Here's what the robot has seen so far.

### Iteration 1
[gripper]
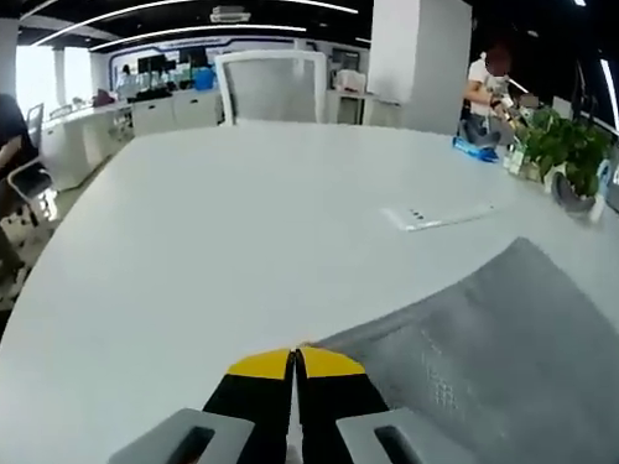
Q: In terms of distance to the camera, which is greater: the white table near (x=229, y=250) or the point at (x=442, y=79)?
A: The point at (x=442, y=79).
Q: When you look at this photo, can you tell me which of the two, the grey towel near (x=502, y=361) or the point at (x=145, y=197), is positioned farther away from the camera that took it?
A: The point at (x=145, y=197).

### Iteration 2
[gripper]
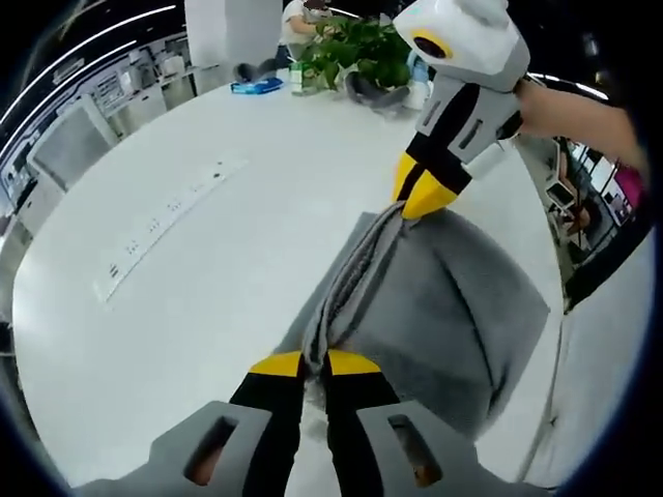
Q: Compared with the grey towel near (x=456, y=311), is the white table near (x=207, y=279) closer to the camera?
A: No.
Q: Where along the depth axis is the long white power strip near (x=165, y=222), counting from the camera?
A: Approximately 227 mm.
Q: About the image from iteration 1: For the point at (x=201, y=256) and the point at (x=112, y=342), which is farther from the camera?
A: The point at (x=201, y=256).
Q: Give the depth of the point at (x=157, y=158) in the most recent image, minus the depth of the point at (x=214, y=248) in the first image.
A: 79 mm.
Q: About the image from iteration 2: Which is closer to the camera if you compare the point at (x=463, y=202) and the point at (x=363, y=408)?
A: The point at (x=363, y=408).
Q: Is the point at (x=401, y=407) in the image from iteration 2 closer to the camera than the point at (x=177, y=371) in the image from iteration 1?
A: Yes.
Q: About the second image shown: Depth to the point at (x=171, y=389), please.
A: Approximately 127 mm.
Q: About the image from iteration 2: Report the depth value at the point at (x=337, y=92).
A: Approximately 533 mm.
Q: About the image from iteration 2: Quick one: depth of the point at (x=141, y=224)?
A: Approximately 225 mm.
